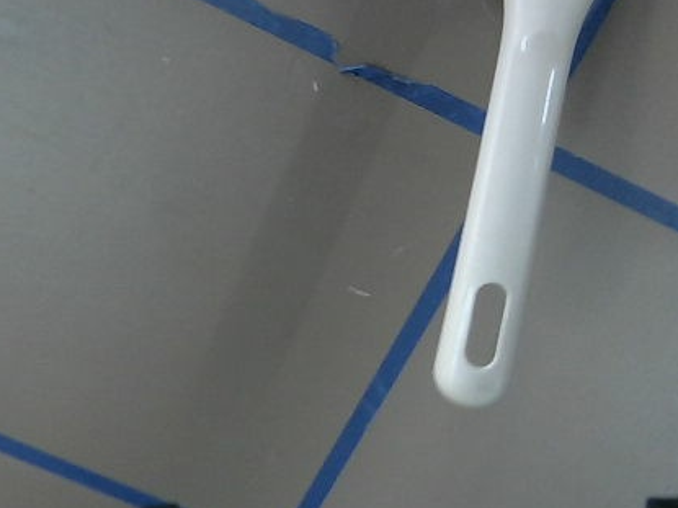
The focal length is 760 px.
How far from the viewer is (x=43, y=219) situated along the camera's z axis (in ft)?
1.091

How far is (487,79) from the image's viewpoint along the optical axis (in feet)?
0.976

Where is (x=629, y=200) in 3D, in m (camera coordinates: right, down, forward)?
(0.121, -0.022, 0.311)

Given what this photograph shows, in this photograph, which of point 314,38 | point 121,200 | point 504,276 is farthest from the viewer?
point 121,200

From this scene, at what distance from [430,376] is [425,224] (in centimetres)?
7.4

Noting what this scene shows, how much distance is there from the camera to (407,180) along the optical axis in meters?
0.315

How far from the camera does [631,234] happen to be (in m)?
0.316

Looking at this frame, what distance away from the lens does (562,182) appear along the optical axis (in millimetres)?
310

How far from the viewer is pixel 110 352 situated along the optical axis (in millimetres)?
354

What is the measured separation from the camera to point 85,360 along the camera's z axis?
0.357 m

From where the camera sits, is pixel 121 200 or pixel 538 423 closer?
pixel 121 200

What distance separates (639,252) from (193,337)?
0.201m

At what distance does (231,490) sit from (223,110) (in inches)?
7.45

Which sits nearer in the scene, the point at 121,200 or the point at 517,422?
the point at 121,200

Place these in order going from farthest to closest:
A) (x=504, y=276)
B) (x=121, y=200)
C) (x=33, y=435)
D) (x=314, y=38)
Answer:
1. (x=33, y=435)
2. (x=121, y=200)
3. (x=314, y=38)
4. (x=504, y=276)

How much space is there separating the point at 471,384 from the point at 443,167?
0.102 m

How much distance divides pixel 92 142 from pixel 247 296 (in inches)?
3.66

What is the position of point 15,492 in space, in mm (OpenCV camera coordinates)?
(-163, 120, 387)

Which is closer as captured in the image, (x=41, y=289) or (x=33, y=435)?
(x=41, y=289)

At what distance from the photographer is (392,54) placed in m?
0.297

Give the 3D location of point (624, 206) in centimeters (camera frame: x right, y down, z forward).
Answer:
(11.9, -2.0, 31.2)

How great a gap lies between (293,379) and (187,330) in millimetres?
54

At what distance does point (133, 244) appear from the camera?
334 millimetres
